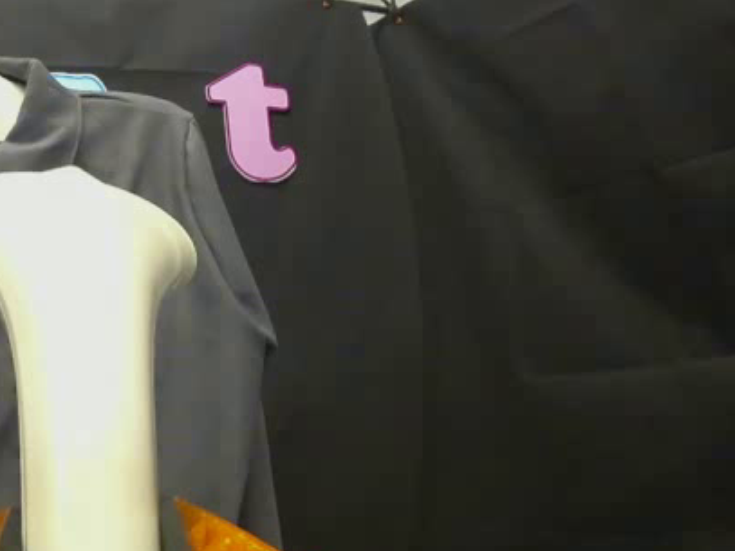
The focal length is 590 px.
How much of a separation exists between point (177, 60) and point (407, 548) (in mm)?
1339

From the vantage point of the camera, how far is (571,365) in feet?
3.674

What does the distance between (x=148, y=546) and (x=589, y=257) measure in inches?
44.73

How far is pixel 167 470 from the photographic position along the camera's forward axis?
0.378m

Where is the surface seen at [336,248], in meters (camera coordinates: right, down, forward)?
(-0.064, -0.064, 1.255)

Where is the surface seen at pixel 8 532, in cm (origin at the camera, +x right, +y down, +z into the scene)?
(-7.0, 6.6, 9.9)

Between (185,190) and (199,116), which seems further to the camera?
(199,116)

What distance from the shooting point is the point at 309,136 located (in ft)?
4.197

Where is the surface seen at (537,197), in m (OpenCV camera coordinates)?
(0.368, -0.172, 1.200)

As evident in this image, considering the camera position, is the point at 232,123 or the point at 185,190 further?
the point at 232,123

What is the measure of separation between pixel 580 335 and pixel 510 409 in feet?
0.730

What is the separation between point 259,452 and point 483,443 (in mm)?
879

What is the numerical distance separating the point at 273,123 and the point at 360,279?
0.418 metres

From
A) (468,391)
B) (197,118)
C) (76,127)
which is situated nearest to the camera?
(76,127)

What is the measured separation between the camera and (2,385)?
0.332 metres

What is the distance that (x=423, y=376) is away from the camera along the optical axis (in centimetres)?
131.8

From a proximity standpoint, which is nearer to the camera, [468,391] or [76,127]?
[76,127]

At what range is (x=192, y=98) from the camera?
1.153m

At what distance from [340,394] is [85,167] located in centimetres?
90.2

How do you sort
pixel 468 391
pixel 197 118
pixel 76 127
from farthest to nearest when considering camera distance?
pixel 468 391
pixel 197 118
pixel 76 127

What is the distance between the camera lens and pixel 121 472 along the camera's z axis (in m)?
0.112

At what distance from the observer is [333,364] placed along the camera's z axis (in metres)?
1.212

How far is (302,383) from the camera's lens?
1.178 m
